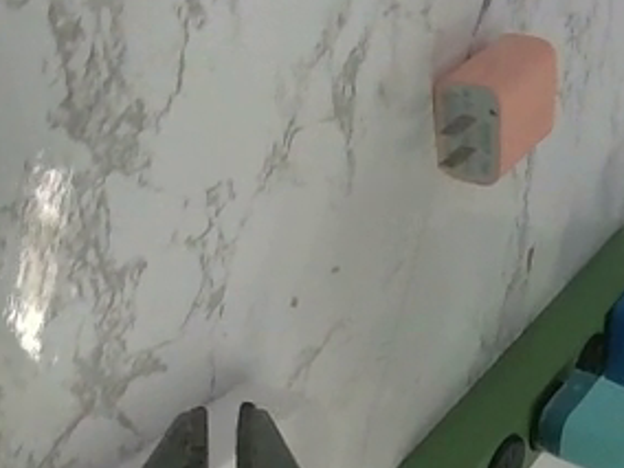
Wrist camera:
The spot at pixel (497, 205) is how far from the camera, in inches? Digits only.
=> 15.5
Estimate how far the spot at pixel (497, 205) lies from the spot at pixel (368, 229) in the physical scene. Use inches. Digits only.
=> 3.9
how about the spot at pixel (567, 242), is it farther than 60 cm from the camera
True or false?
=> False
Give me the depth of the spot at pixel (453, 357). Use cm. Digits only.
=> 40.0
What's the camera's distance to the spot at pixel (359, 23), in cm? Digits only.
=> 28.5
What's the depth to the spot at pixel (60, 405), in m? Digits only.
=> 0.221
